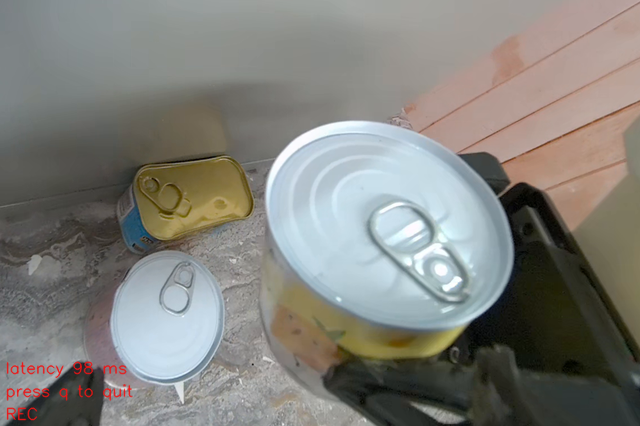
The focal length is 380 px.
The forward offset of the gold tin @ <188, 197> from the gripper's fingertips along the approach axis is 8 in.
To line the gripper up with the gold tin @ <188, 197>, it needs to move 3 in left.
